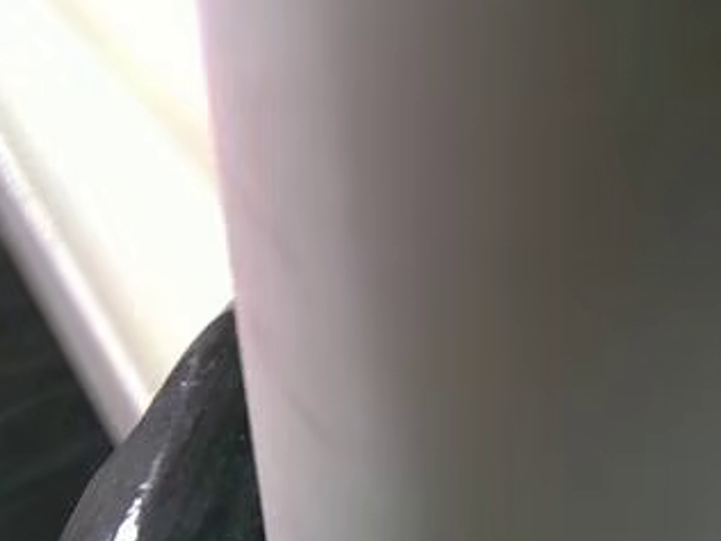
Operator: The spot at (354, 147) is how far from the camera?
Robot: 5.0 cm
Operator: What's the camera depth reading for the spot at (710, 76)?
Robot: 4.1 cm
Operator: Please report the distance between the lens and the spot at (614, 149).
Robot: 4.4 cm
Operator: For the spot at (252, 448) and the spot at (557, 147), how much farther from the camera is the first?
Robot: 2.2 cm
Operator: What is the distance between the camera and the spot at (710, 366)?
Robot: 5.0 cm
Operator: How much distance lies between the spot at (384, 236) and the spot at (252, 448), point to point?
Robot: 2.2 cm
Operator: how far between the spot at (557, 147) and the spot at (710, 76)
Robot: 0.8 cm
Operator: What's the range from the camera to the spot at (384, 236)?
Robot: 5.1 cm
